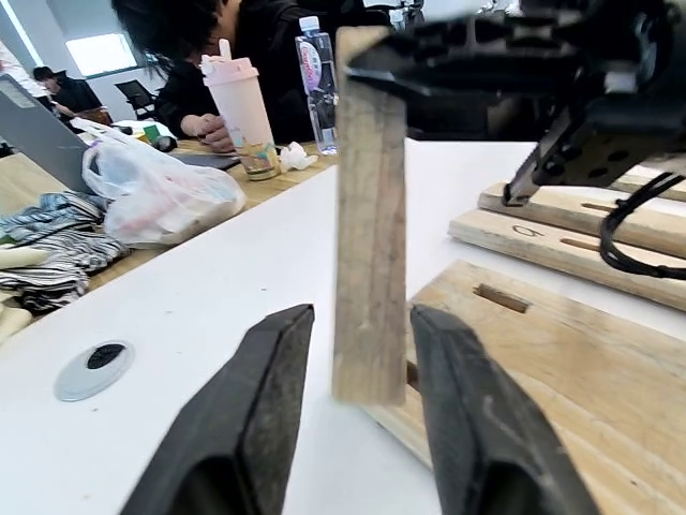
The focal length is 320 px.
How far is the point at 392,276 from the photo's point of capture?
0.121 metres

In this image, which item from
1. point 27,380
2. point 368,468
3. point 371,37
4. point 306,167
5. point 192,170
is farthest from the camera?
point 306,167

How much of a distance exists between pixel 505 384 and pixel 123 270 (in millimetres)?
475

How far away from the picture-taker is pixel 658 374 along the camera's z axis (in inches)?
6.43

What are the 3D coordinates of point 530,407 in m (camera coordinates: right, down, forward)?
(0.033, 0.023, 0.060)

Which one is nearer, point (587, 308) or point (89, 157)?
point (587, 308)

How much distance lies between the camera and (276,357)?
70mm

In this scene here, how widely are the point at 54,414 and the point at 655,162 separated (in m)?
0.374

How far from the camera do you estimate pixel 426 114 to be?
132 mm

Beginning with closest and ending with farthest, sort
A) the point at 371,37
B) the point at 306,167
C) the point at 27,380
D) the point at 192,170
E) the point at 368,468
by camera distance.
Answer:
the point at 371,37 → the point at 368,468 → the point at 27,380 → the point at 192,170 → the point at 306,167

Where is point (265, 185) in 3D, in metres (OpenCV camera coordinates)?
(-0.163, -0.180, 0.597)

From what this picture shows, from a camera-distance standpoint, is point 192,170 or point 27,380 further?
point 192,170

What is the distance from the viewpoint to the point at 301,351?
8.8 centimetres

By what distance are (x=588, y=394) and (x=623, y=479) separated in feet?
0.130

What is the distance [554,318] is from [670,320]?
0.305 feet

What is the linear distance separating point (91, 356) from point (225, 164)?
21.50 inches

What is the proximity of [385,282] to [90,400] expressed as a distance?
0.250 meters

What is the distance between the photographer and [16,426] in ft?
0.743

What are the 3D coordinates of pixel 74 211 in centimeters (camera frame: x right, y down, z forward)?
(-43.9, -11.1, 51.0)

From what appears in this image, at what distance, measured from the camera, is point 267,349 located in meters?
0.072

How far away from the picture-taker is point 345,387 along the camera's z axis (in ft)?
0.390

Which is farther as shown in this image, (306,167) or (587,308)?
(306,167)

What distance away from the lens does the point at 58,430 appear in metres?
0.220
